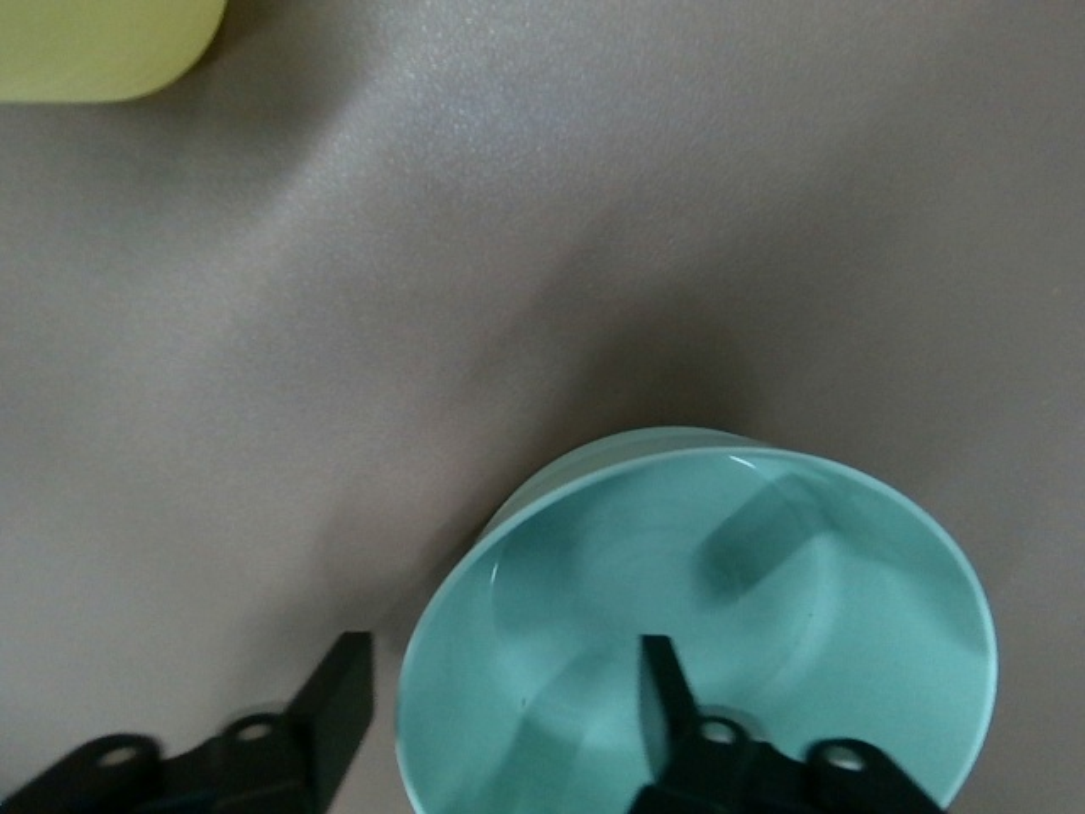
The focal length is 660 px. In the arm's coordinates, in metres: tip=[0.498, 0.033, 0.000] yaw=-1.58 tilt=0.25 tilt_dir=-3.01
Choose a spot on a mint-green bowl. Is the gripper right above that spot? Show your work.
Mint-green bowl: at (712, 613)
Spot straight below the gripper: (507, 642)
Offset right in the picture ≈ 0.055 m
Offset up in the picture ≈ 0.005 m
Picture right, in the arm's axes = (cos(yaw), sin(yaw)) = (cos(-1.58), sin(-1.58)) = (-0.009, -1.000)
Picture up, in the arm's axes = (-sin(yaw), cos(yaw)) = (1.000, -0.009)
Move = offset right × picture right + offset up × picture up = 0.055 × (-0.009, -1.000) + 0.005 × (1.000, -0.009) = (0.005, -0.055) m
Target = tip + move = (0.498, 0.033) + (0.005, -0.055) = (0.503, -0.022) m
Distance to move = √(0.005² + (-0.055)²) = 0.055 m
Lined up (within 0.02 m)? 0.055 ≥ 0.02, so no
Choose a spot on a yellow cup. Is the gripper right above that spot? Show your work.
Yellow cup: at (92, 41)
Spot straight below the gripper: (507, 642)
Offset right in the picture ≈ -0.052 m
Offset up in the picture ≈ 0.134 m
Picture right, in the arm's axes = (cos(yaw), sin(yaw)) = (cos(-1.58), sin(-1.58)) = (-0.009, -1.000)
Picture up, in the arm's axes = (-sin(yaw), cos(yaw)) = (1.000, -0.009)
Move = offset right × picture right + offset up × picture up = -0.052 × (-0.009, -1.000) + 0.134 × (1.000, -0.009) = (0.134, 0.051) m
Target = tip + move = (0.498, 0.033) + (0.134, 0.051) = (0.632, 0.084) m
Distance to move = √(0.134² + 0.051²) = 0.143 m
Lined up (within 0.02 m)? 0.143 ≥ 0.02, so no
